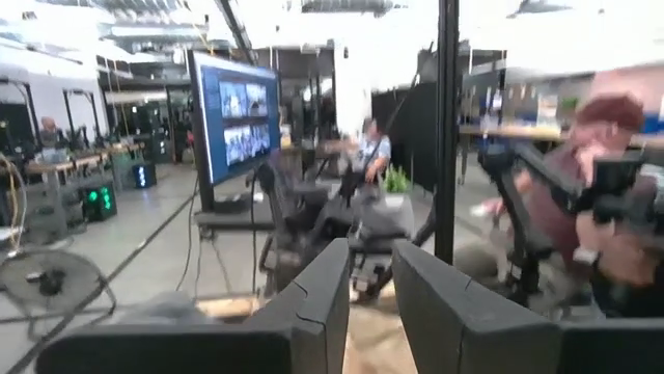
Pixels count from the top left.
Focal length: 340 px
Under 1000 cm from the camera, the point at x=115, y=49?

Yes

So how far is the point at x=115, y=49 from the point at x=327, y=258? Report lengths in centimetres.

They're about 667.6 cm apart.

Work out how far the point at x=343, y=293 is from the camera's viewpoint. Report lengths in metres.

The point at x=343, y=293 sits about 0.083 m away.

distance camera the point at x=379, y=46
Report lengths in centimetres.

I'd say 483.2 cm.

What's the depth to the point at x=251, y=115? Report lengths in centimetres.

I'd say 135.6 cm.

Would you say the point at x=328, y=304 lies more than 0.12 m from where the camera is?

No

